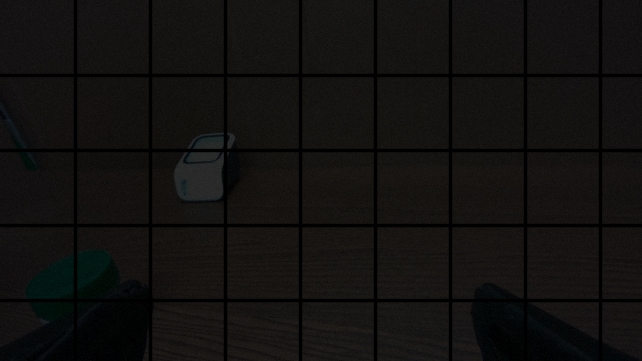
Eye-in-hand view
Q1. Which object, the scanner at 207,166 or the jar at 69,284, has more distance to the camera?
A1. scanner

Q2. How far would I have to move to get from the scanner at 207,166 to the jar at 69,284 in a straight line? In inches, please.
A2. 11.8

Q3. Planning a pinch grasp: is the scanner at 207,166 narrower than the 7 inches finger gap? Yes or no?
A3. yes

